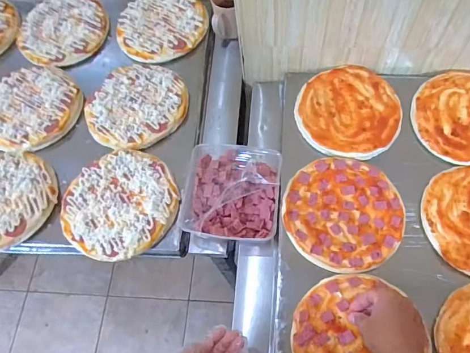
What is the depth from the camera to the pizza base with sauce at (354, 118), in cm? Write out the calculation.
Edges: (293, 112), (402, 112)
Physical size across the line of sight ≈ 20.7 cm
Size in the image = 402 - 293 = 109 px
Focal length ≈ 380 px
Depth = focal length · physical size / size in the image = 380 · 20.7 / 109 = 72.2 cm
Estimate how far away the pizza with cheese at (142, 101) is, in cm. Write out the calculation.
Edges: (84, 106), (188, 106)
Physical size across the line of sight ≈ 20.6 cm
Size in the image = 188 - 84 = 104 px
Depth = focal length · physical size / size in the image = 380 · 20.6 / 104 = 75.3 cm
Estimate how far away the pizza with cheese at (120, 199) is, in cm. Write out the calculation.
Edges: (60, 206), (179, 206)
Physical size across the line of sight ≈ 20.7 cm
Size in the image = 179 - 60 = 119 px
Depth = focal length · physical size / size in the image = 380 · 20.7 / 119 = 66.1 cm
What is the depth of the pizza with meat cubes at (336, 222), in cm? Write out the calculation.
Edges: (281, 215), (405, 215)
Physical size across the line of sight ≈ 21.2 cm
Size in the image = 405 - 281 = 124 px
Depth = focal length · physical size / size in the image = 380 · 21.2 / 124 = 65.0 cm
